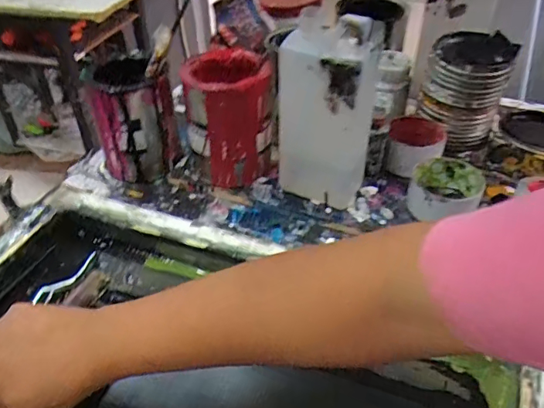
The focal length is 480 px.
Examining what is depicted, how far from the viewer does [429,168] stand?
0.602 metres

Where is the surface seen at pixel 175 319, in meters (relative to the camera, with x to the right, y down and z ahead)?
(-0.067, 0.080, 0.333)

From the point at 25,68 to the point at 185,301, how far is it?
6.099 feet

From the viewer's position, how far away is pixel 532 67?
194.4 cm

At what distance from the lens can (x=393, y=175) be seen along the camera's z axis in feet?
2.042

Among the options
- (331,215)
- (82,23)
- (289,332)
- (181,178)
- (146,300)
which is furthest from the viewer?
(82,23)

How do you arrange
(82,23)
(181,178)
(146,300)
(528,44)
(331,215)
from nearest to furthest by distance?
(146,300) → (331,215) → (181,178) → (82,23) → (528,44)

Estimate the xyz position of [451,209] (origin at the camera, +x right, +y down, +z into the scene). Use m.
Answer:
(0.208, 0.006, 0.556)

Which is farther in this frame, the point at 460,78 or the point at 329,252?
the point at 460,78

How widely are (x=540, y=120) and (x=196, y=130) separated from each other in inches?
19.79

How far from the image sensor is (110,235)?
22.07 inches

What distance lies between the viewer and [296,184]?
1.988ft

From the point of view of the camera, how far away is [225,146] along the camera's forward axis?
0.593 m

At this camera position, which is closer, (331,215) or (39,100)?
(331,215)

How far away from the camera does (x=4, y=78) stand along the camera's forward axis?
1.848m

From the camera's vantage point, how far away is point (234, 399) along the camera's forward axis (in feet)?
1.331

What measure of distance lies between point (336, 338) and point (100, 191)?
1.471 feet

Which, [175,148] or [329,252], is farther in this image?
[175,148]

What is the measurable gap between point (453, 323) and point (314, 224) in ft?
1.081

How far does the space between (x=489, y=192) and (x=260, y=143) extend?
0.983 feet

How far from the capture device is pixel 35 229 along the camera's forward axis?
0.537 metres

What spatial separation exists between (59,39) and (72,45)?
43 mm

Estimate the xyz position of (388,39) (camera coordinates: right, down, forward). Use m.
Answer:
(0.168, -0.238, 0.694)
